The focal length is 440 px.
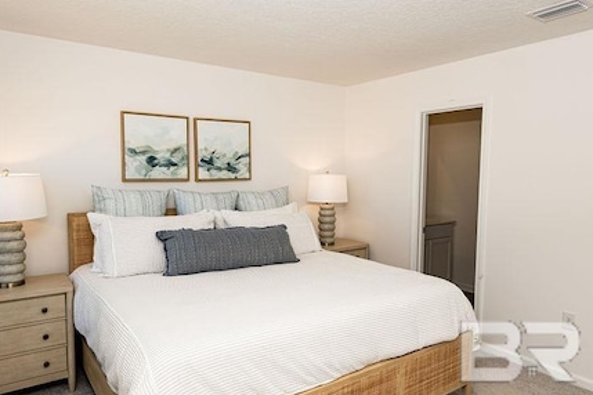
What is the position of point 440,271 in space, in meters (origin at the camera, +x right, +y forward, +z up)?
(1.55, 4.69, -0.80)

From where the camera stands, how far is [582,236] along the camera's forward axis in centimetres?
283

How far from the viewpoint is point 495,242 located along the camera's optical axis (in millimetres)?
3329

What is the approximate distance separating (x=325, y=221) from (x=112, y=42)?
232cm

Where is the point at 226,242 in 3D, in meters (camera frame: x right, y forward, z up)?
(-0.46, 2.86, -0.30)

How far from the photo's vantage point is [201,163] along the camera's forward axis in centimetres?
371

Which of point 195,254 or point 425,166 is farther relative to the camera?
point 425,166

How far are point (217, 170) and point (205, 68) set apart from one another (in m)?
0.87

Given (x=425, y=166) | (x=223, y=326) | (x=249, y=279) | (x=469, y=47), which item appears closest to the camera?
(x=223, y=326)

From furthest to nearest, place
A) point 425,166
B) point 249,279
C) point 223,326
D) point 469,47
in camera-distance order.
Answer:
point 425,166 → point 469,47 → point 249,279 → point 223,326

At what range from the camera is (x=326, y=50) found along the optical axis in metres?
3.27

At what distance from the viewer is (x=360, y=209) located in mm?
4525

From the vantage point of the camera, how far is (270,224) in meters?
3.30

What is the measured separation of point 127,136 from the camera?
3359 millimetres

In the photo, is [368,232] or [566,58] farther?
[368,232]

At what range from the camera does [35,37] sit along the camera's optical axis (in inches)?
118

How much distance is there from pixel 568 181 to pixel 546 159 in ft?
0.69

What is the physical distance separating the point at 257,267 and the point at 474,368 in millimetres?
1756

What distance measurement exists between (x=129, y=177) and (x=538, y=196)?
3009 mm

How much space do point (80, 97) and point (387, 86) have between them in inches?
104

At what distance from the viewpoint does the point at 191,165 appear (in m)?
3.67

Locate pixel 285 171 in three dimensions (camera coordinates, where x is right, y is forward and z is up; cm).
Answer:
(-11, 426, 25)
